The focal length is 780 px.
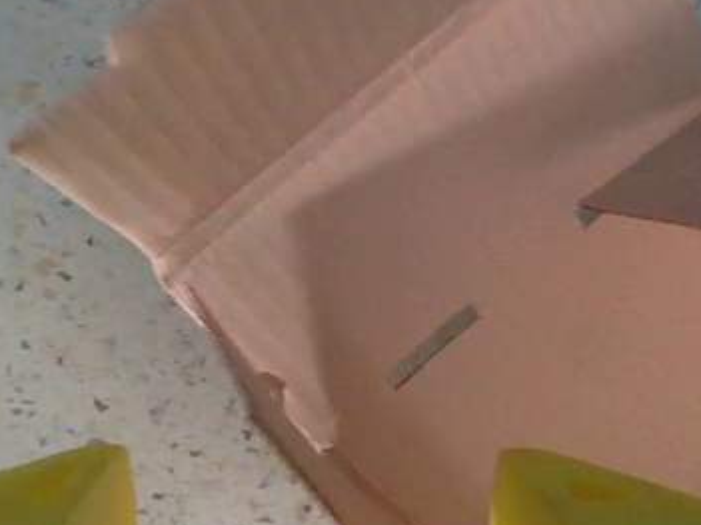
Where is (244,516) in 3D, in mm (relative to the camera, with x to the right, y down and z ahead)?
(-23, 53, 168)

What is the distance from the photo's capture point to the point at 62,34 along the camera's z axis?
0.134 metres

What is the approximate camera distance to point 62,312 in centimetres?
14.5

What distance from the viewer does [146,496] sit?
15.9cm

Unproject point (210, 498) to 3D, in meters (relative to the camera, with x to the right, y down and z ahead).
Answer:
(-0.029, 0.049, 0.164)

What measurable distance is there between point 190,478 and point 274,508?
0.020 m

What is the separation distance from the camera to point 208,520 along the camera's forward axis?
165mm

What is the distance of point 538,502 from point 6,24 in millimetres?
114

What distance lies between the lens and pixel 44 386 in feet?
0.480

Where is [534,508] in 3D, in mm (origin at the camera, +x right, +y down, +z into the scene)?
(18, 24, 81)

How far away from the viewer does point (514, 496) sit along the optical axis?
0.287 ft

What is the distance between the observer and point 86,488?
0.078 metres

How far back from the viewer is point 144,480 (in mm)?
158

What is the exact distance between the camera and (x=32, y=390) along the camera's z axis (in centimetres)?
14.5
